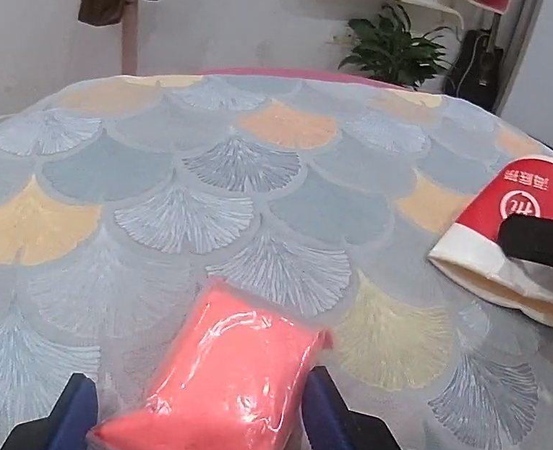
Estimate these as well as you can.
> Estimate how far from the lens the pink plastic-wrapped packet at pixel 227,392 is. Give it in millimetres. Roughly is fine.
102 mm.
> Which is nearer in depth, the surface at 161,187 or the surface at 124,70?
The surface at 161,187.
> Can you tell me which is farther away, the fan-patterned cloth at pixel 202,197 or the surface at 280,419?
The fan-patterned cloth at pixel 202,197.
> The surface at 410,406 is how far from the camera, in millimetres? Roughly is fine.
137 mm.
